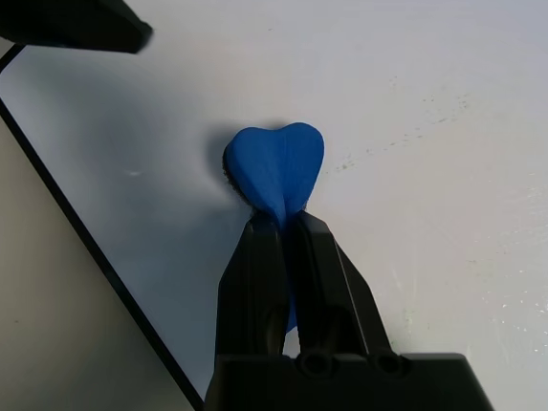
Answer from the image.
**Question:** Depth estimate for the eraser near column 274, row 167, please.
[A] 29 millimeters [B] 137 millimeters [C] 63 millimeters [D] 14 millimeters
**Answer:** B

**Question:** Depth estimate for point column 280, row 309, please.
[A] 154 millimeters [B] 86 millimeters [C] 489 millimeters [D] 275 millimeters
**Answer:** B

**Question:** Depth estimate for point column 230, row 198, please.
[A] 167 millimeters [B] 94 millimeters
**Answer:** A

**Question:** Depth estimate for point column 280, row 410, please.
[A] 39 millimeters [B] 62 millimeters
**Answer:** B

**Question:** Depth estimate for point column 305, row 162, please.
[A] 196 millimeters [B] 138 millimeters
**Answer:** B

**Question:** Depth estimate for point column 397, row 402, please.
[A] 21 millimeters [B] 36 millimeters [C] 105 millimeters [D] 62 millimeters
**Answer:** D

